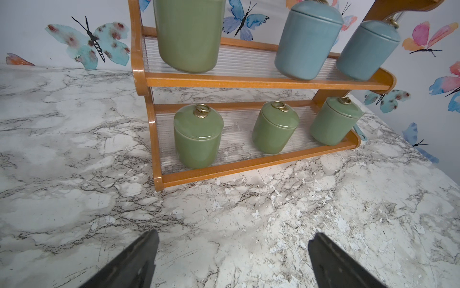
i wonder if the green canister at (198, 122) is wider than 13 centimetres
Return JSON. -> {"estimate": false}
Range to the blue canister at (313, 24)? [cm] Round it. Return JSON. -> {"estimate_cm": 20}
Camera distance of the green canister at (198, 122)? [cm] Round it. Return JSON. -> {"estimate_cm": 23}
